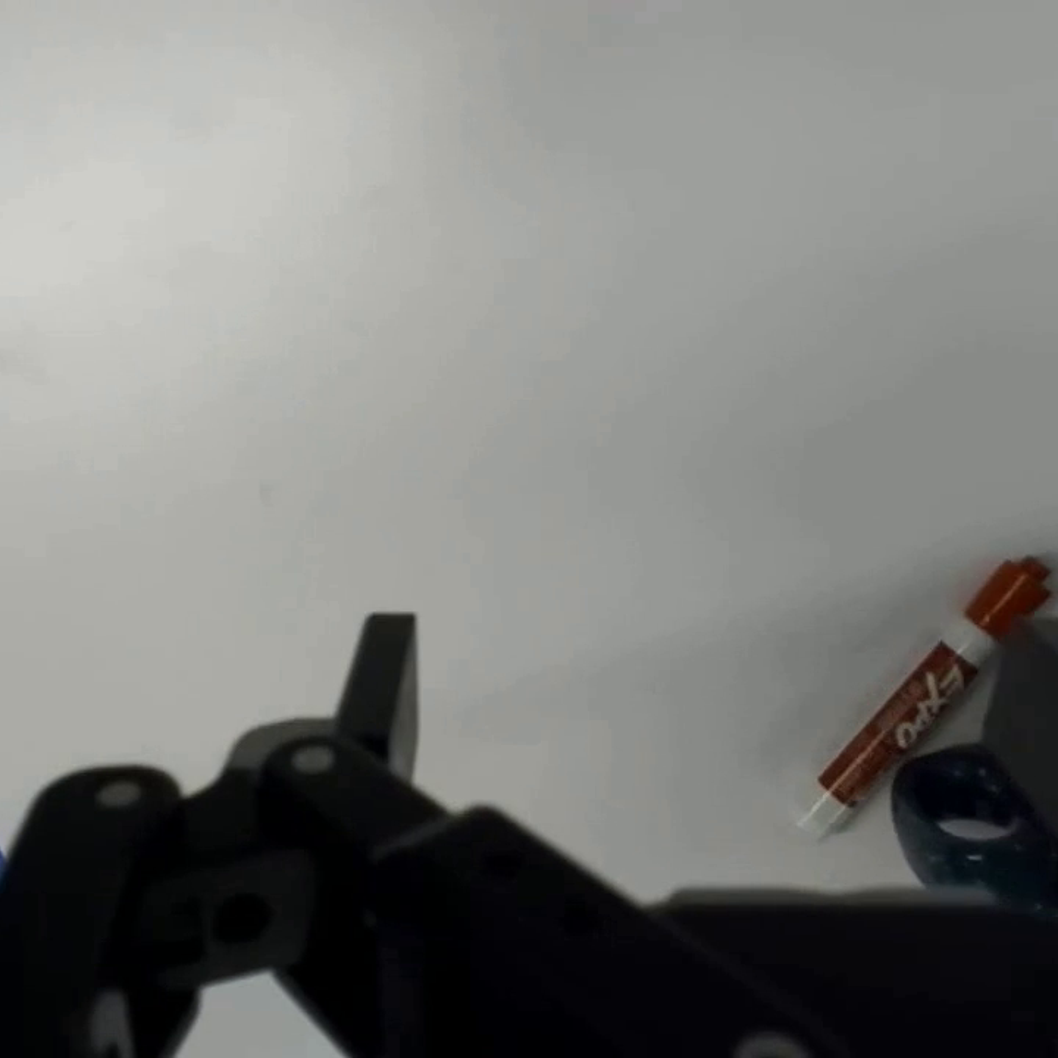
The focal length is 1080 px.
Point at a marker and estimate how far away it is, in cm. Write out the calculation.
Location: (895, 723)
Opposite edges: (804, 824), (1041, 562)
Size in pixels = sqrt((1041 - 804)^2 + (824 - 562)^2) = 353 px
True size ≈ 12.1 cm
Distance = focal length * true size / size in pixels = 1080 * 12.1 / 353 = 37.0 cm
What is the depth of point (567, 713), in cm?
39.7
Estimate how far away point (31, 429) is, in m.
0.41
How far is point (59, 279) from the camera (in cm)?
39.3
